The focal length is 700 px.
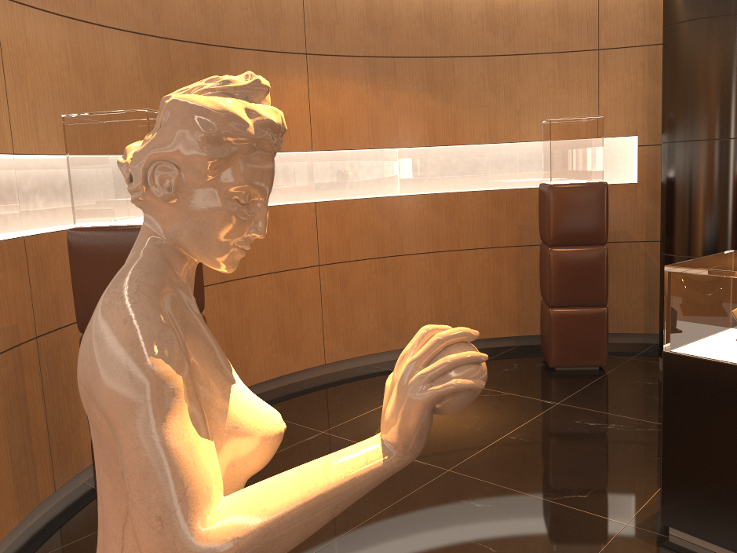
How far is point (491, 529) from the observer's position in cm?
326

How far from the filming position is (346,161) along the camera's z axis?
571 centimetres

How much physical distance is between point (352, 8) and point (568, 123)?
6.40ft

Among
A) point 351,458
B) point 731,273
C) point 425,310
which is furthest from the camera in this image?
point 425,310

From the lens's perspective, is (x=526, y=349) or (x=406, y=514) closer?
(x=406, y=514)

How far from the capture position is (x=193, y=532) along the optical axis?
75 centimetres

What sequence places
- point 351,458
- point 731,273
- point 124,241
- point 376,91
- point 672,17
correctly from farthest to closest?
point 376,91 → point 672,17 → point 124,241 → point 731,273 → point 351,458

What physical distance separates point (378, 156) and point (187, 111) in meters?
5.04

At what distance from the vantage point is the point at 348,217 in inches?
227

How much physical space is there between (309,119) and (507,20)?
1975 millimetres

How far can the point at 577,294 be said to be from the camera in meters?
5.49

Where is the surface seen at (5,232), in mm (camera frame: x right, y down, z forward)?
(-1732, -212, 3306)

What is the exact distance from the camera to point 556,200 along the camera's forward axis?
5395 mm

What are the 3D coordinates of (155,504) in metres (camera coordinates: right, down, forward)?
(-0.23, 0.25, 0.75)

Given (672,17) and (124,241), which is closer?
(124,241)

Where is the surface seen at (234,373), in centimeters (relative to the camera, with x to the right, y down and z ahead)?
(-18, 13, 94)

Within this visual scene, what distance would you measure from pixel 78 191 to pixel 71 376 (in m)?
1.21

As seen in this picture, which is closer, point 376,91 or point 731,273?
point 731,273

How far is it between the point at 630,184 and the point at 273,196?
3122 mm

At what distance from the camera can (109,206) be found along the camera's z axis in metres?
3.09

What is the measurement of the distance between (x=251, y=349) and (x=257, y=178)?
4460mm

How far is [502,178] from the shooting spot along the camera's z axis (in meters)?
6.18

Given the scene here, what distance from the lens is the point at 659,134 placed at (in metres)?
5.97
